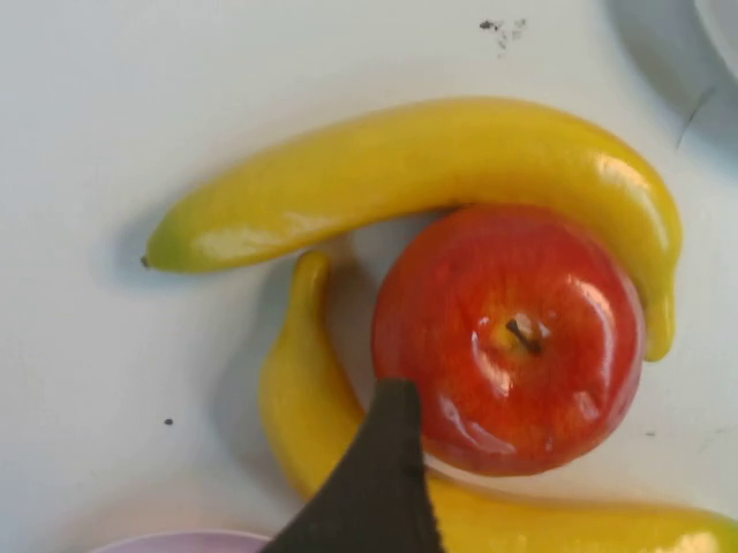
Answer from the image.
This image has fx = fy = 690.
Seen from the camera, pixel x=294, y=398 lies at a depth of 9 in.
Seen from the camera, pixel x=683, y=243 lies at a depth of 10 in.
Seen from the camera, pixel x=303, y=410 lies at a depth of 9 in.
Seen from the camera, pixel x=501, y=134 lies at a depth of 9 in.
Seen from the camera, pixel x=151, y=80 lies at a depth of 10 in.
